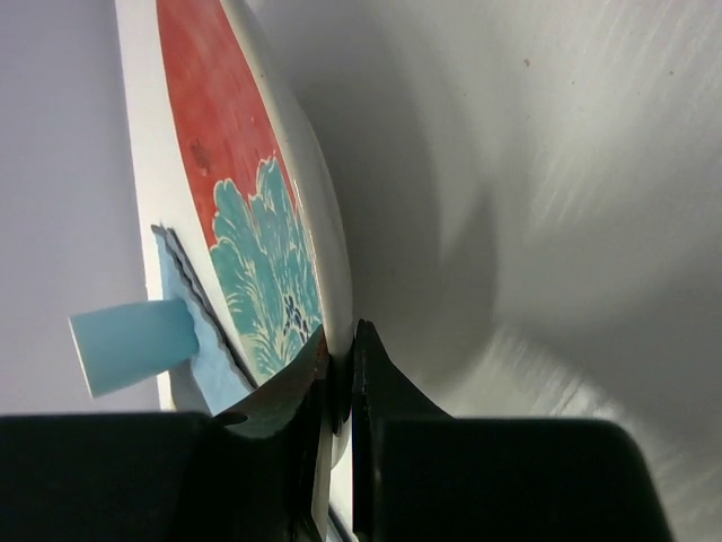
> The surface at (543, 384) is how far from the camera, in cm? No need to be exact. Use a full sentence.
From where the picture was taken, the surface at (543, 384) is about 13cm away.
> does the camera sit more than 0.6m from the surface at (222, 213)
No.
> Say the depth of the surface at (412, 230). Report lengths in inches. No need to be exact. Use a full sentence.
Measured from the camera, the surface at (412, 230) is 6in away.
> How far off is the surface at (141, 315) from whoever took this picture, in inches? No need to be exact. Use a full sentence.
From the lens, the surface at (141, 315) is about 17in away.
